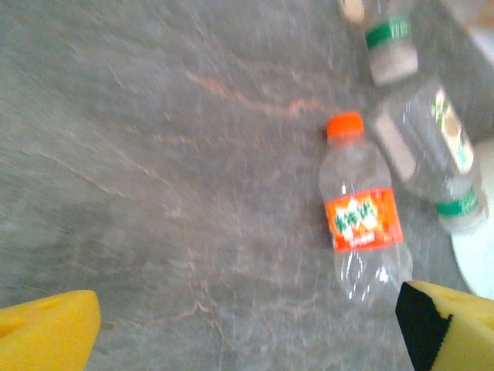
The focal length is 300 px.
Compared to the white label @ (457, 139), is the bottle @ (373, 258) more to the left or to the right in this photo?
left
Considering only the image's vertical axis, to reach the white label, which way does the bottle need to move?
up
With a forward move of 40 centimeters, do the fingertips end up short of where they'd be level with the white label?
nope
